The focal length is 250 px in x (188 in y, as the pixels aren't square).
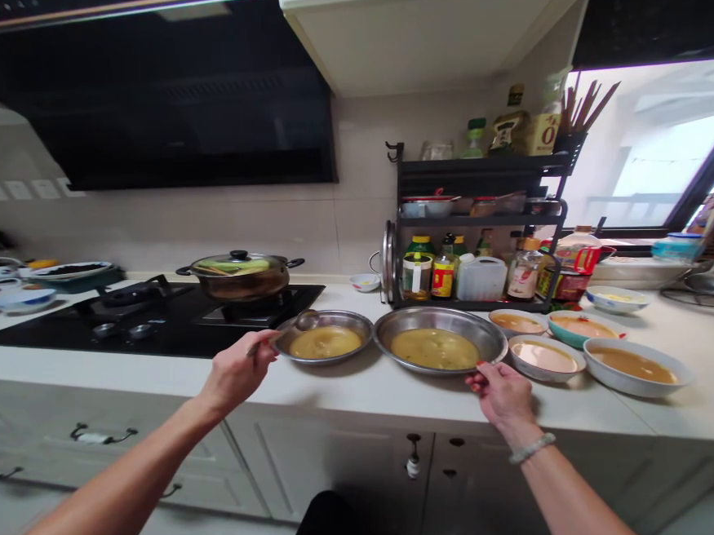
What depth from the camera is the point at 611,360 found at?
416mm

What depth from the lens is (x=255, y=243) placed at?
1164 millimetres

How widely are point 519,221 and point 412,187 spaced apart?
305 millimetres

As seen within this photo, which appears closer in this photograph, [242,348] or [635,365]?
[242,348]

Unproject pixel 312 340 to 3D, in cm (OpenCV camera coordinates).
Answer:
(-9.6, 21.3, 55.2)

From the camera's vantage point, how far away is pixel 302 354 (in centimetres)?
52.0

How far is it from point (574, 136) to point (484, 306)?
0.585 meters

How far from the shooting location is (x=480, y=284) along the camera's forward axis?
2.254 ft

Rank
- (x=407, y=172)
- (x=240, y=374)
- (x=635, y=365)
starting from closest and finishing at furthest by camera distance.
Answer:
(x=240, y=374) → (x=635, y=365) → (x=407, y=172)

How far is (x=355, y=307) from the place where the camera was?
792 millimetres

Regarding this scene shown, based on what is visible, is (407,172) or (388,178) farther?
(388,178)

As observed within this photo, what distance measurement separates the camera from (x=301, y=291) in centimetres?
87.5

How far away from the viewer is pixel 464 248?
2.481 ft

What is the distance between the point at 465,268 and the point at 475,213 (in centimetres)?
19.2

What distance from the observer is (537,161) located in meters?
0.650

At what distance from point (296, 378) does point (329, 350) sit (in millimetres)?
94

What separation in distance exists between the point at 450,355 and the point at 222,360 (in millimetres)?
410

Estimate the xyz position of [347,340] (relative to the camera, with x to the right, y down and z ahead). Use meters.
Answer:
(-0.021, 0.216, 0.558)

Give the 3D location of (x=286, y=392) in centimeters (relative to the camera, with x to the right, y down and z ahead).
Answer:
(-12.3, 28.8, 43.6)

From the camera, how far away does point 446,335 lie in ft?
1.854

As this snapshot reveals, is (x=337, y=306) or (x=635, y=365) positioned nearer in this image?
(x=635, y=365)

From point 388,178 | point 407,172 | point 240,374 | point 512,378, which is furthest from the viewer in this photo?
point 388,178

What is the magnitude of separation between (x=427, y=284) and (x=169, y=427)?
0.641 meters
